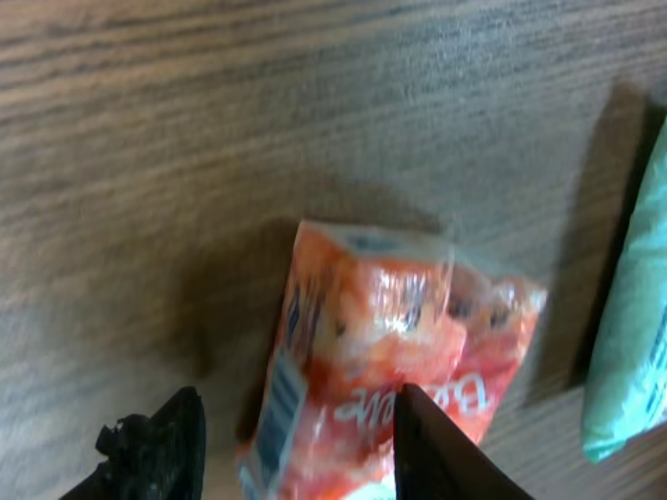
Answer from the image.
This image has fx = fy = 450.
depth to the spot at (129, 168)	8.1 cm
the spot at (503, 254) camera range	13.6 cm
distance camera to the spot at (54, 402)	9.2 cm
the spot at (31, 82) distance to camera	7.0 cm
